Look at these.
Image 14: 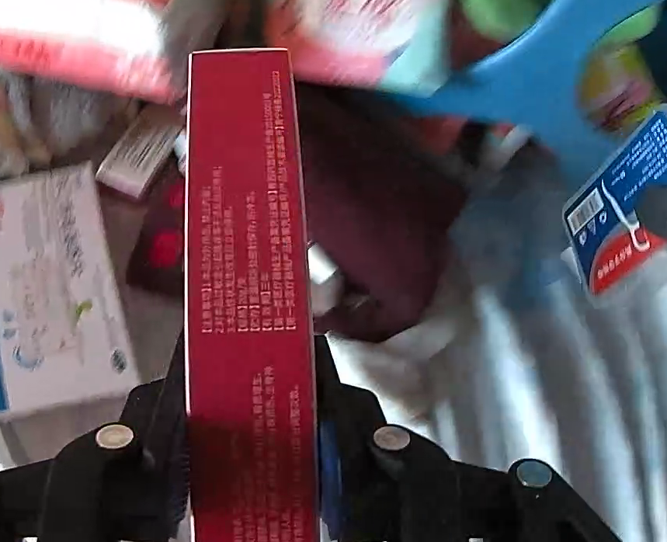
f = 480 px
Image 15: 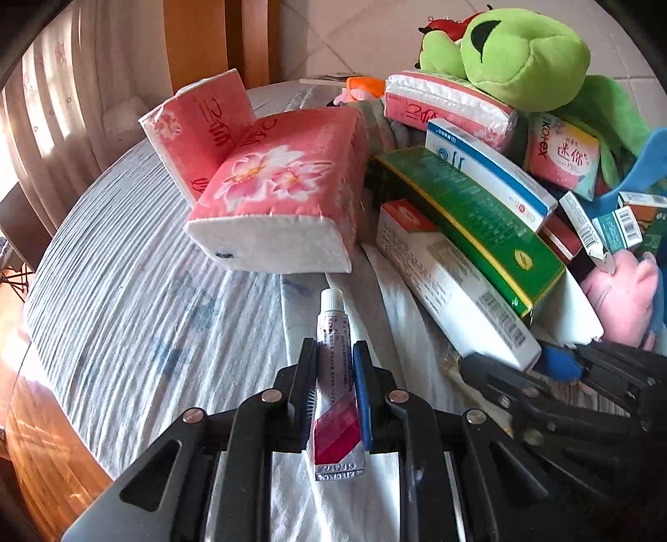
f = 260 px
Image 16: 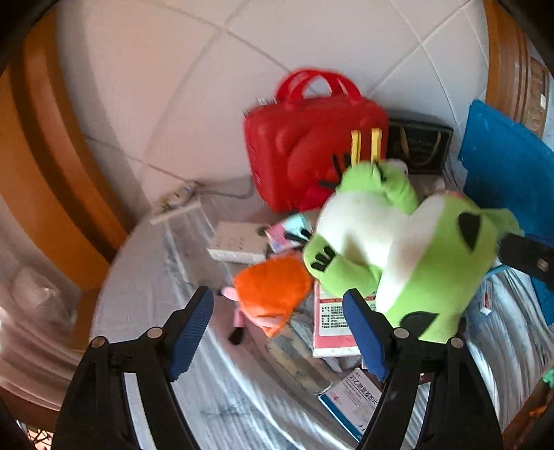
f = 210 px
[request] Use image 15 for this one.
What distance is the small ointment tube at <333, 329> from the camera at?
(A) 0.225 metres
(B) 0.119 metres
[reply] (B)
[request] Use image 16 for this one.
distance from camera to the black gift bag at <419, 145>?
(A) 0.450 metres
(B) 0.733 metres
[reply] (A)
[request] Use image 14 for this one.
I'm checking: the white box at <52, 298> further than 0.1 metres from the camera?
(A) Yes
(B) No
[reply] (A)
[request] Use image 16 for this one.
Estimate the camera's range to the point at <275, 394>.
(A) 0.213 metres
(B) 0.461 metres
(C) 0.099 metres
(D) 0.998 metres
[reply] (A)
